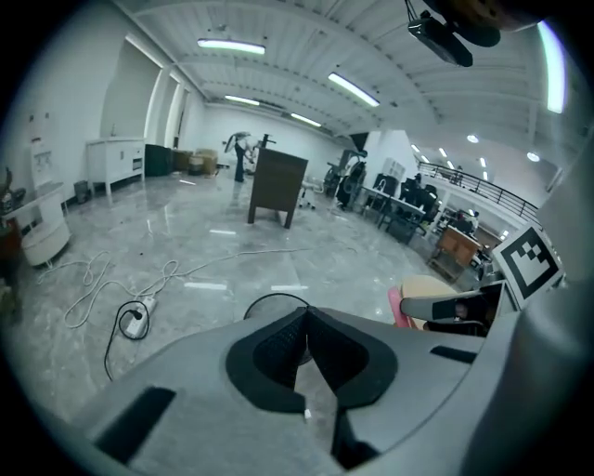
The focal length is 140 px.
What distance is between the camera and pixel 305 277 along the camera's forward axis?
949 millimetres

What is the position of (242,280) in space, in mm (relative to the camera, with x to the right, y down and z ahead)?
(-349, 242, 761)

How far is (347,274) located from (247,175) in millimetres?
4393

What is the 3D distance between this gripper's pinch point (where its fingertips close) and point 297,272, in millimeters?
877

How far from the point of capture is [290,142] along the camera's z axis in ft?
16.990

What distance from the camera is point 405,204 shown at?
2410mm

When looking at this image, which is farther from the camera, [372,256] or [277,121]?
[277,121]

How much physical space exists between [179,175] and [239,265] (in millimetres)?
3189

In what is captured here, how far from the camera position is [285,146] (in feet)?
16.988

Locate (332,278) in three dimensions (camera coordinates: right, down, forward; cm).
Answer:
(22.3, 30.0, 102.5)

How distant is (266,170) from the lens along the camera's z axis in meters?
1.160

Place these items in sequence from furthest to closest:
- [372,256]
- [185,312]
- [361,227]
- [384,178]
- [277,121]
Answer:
[277,121]
[384,178]
[361,227]
[372,256]
[185,312]

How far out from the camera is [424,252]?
2243 mm

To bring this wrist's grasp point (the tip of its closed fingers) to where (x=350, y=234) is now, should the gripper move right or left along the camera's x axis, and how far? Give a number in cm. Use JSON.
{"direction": "right", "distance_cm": 68.5}

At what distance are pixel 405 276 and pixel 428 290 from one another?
1.260m

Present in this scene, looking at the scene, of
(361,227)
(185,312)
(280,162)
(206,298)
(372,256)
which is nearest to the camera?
(185,312)

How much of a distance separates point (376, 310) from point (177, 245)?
1.436 meters

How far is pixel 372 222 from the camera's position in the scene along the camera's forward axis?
3.341 meters

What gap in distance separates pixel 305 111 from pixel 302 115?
42.6 cm

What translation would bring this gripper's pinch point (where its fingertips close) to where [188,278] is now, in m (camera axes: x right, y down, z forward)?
(-0.630, 0.164, 0.520)

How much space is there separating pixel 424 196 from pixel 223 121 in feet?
22.775

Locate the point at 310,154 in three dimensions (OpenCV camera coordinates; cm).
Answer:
(32.2, -366.7, 562.8)

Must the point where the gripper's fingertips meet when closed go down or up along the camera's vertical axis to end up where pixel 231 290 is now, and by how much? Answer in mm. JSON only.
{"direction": "down", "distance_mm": 223}

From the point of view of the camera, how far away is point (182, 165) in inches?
100.64

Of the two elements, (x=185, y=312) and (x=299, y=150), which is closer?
(x=185, y=312)

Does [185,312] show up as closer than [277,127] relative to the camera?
Yes

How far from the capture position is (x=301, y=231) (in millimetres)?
1600
